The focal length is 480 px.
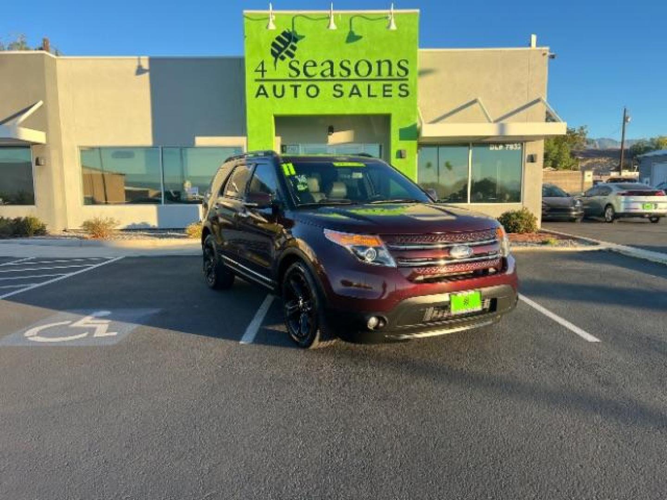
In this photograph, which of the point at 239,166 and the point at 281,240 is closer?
the point at 281,240

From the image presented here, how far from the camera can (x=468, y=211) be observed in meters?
4.69

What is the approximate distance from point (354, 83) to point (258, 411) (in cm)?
1164

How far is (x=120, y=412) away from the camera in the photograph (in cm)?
347

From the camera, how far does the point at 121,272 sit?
355 inches

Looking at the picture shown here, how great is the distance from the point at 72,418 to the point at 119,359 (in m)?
1.16

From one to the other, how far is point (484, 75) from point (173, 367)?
1332 cm

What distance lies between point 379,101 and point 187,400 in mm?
11453

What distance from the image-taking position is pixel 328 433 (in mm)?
3168

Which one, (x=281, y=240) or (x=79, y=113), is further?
(x=79, y=113)

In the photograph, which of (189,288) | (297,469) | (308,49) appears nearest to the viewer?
(297,469)

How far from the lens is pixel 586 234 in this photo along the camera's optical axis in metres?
14.2

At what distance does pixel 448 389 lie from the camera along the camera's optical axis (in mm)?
3771

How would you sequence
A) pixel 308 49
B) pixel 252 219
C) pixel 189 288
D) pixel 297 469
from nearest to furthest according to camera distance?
pixel 297 469 < pixel 252 219 < pixel 189 288 < pixel 308 49

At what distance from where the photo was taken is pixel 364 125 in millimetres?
15078

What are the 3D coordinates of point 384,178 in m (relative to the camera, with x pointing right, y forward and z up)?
(0.59, 5.63, 0.83)

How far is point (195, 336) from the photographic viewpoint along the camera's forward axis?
518 cm

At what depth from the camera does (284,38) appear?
1317 cm

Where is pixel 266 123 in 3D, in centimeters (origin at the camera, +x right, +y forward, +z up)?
(-189, 1357, 358)

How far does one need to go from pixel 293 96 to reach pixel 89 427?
1164 centimetres

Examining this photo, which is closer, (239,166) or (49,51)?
(239,166)

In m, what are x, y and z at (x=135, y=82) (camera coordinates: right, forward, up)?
(-6.02, 14.63, 5.12)

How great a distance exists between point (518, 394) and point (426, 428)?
36.7 inches
